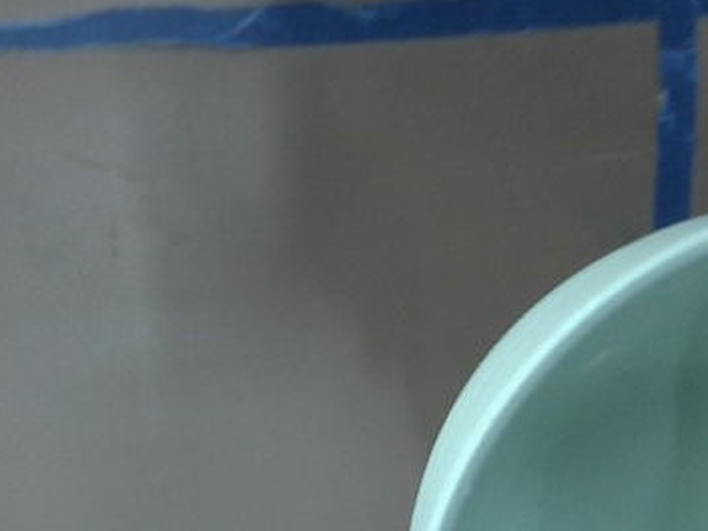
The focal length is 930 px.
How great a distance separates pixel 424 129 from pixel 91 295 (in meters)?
0.096

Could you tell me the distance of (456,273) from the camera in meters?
0.247

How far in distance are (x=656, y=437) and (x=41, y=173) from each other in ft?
0.520

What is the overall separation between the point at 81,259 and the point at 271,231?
49mm

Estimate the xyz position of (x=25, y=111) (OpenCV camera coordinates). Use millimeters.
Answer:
(-82, -38, 230)

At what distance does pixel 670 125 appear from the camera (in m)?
0.244

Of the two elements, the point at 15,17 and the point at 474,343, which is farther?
the point at 474,343

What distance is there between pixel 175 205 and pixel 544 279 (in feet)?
0.325

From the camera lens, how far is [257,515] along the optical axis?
0.253 meters

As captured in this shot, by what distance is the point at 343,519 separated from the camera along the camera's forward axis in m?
0.255

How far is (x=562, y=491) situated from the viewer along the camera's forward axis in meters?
0.193

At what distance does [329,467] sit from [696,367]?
0.103m

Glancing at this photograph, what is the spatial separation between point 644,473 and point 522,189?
0.081 m

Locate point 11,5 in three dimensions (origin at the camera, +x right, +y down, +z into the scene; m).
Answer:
(-0.083, -0.063, 0.225)

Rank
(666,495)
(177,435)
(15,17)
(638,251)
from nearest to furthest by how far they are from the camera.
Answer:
(638,251), (666,495), (15,17), (177,435)

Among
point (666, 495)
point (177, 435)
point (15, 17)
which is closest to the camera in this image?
point (666, 495)

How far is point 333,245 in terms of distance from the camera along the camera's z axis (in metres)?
0.243

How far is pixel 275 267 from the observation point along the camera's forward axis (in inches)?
9.54

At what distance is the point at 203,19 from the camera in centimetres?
23.0

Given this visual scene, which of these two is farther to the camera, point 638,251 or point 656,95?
point 656,95

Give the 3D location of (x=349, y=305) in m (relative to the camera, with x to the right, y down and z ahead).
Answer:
(-0.001, 0.011, 0.246)

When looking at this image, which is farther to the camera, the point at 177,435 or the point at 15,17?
the point at 177,435

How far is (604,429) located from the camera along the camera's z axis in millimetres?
194
